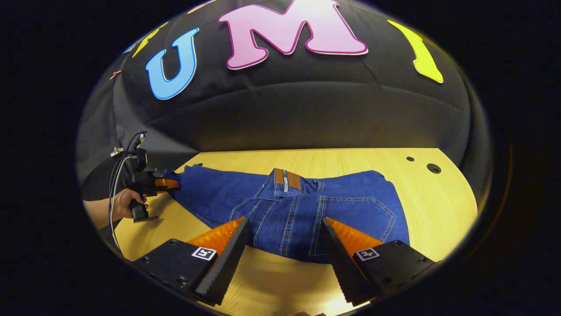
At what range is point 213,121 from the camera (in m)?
0.472

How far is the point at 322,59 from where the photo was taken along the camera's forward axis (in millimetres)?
243

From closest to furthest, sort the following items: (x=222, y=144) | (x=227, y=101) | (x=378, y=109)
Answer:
(x=378, y=109), (x=227, y=101), (x=222, y=144)

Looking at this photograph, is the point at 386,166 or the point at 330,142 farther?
the point at 330,142

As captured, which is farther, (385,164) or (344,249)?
(385,164)

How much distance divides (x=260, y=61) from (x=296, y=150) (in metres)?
0.360

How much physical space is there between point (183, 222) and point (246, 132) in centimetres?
39.9

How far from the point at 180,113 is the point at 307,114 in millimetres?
512

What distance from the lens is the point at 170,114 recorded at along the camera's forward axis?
45.9 cm

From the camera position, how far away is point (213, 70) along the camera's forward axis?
302 millimetres

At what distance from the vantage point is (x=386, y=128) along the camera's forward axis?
0.333 meters

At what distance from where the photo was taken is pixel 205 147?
24.77 inches

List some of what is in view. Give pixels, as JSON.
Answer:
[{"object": "wooden table", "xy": [438, 206]}]

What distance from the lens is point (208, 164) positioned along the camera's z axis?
0.555 metres

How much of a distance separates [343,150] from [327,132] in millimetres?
94

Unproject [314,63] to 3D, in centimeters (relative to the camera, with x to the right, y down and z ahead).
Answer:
(8.2, -27.2, 25.7)

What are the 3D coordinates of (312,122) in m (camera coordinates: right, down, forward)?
(0.093, -0.133, 0.402)

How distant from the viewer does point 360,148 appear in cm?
42.8
